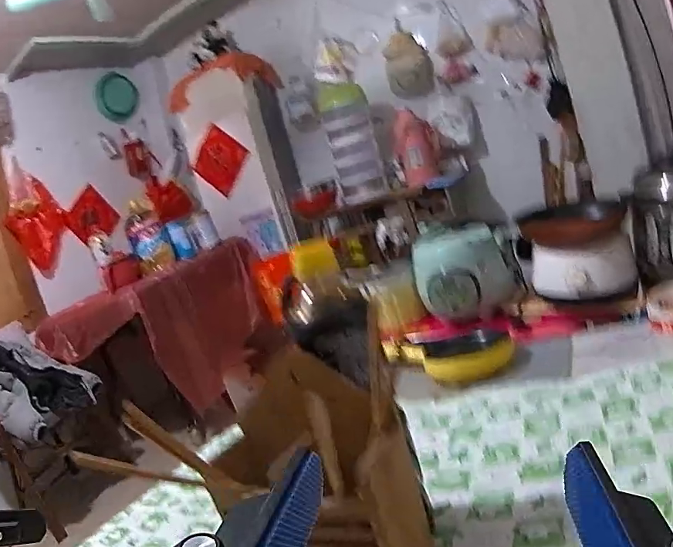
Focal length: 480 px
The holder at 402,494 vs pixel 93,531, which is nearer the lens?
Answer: holder at 402,494
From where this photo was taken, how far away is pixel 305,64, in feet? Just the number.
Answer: 8.7
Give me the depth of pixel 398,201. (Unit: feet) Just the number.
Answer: 7.3
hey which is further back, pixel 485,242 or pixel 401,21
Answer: pixel 401,21
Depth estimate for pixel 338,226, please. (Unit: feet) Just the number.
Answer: 8.4
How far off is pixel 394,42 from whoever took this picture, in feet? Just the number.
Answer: 7.8
